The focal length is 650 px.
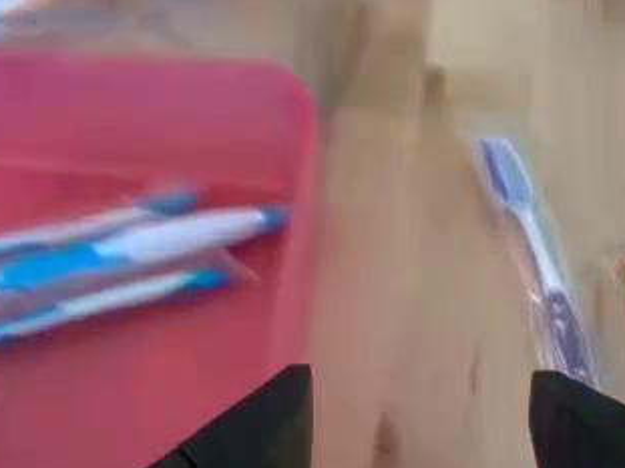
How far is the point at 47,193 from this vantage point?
273 millimetres

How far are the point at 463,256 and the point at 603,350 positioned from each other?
60 millimetres

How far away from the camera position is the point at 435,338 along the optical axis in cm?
22.9

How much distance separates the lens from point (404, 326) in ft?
0.762

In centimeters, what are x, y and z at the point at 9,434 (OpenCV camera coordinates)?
(-10.9, 7.3, 23.8)

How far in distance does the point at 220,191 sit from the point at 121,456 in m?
0.104

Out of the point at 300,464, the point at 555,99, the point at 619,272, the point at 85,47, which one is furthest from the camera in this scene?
the point at 85,47

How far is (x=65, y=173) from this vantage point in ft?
0.904

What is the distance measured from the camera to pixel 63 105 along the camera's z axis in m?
0.245

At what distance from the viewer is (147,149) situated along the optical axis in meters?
0.254

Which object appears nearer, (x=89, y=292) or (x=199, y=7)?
(x=89, y=292)

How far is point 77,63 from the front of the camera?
223 mm

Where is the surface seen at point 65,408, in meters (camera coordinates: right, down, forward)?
(-0.089, 0.064, 0.239)

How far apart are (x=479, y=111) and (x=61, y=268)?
0.171m

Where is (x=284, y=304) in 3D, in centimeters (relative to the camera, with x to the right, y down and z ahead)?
(-1.0, 2.6, 24.2)

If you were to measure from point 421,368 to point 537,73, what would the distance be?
0.431 ft

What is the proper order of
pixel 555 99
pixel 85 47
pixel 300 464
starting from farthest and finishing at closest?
1. pixel 85 47
2. pixel 555 99
3. pixel 300 464

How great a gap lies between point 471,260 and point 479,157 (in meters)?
0.043

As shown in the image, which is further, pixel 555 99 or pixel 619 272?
pixel 555 99

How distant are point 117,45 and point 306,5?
0.085 m

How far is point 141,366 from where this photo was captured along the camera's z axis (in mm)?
241

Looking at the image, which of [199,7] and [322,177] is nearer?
[322,177]

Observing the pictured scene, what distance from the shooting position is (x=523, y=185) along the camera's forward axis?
0.238 meters
